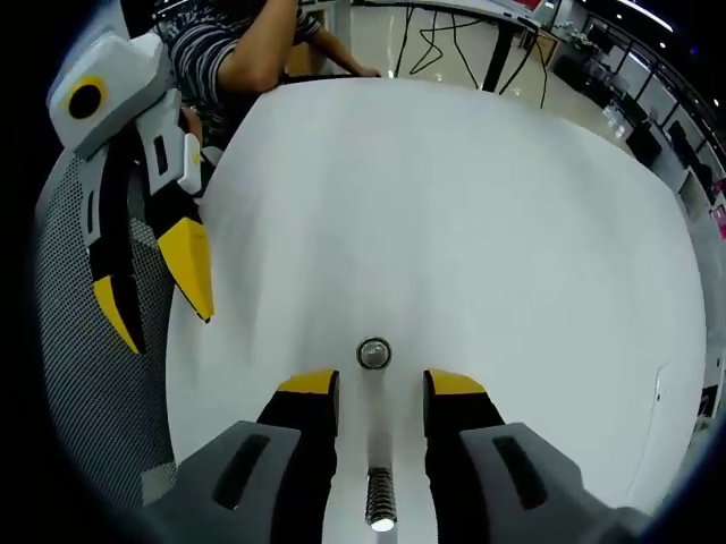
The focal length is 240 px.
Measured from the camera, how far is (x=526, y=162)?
0.700ft

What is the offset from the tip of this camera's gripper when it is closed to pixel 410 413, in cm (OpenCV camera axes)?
(2.1, 3.1, 0.9)

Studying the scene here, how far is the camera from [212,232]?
18.3cm

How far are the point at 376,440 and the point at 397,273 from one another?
0.117 m

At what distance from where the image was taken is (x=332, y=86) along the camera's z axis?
26.4 cm

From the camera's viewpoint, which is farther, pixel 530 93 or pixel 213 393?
pixel 530 93

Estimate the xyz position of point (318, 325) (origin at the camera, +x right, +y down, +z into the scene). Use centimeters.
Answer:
(-3.6, 3.8, 15.6)

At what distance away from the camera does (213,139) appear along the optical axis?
47.5 cm

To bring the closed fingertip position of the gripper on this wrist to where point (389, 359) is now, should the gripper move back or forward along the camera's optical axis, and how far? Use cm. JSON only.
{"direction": "forward", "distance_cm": 2.0}

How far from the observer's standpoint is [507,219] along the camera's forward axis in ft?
0.607

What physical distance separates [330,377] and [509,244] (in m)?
0.169

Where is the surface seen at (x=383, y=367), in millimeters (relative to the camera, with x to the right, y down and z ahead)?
(8, 63, 145)

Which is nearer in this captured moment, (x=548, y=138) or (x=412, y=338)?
(x=412, y=338)

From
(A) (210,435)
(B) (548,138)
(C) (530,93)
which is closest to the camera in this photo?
(A) (210,435)

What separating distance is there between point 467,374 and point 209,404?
19.3 centimetres

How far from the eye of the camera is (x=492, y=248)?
0.574 ft

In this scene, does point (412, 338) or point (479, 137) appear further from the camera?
point (479, 137)

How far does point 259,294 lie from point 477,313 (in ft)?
0.519

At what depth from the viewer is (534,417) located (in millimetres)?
125

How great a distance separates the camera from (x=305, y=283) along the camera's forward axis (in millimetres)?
166

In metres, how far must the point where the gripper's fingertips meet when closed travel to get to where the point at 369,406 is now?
0.029

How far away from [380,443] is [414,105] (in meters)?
0.339

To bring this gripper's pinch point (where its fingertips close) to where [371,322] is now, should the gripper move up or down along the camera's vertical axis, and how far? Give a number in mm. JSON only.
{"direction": "up", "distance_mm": 27}

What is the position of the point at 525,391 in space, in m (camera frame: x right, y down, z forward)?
(0.114, 0.091, 0.134)

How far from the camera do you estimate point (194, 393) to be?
5.25 inches

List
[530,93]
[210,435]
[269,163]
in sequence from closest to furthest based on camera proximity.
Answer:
1. [210,435]
2. [269,163]
3. [530,93]

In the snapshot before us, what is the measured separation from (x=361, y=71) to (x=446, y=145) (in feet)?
2.525
